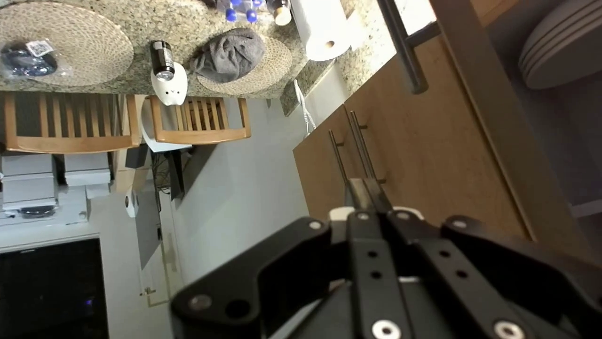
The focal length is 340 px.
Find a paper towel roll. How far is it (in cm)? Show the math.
Location: (320, 19)
Edges: (298, 32), (346, 20)
Size in the image = sqrt((346 - 298)^2 + (32 - 20)^2) = 49 px
Real size: about 15.1 cm
Distance from the camera = focal length * real size / size in the image = 340 * 15.1 / 49 = 104.8 cm
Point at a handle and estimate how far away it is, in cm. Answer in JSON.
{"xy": [335, 144], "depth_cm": 81.4}
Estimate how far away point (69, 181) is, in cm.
362.4
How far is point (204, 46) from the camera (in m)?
1.176
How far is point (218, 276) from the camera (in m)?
0.095
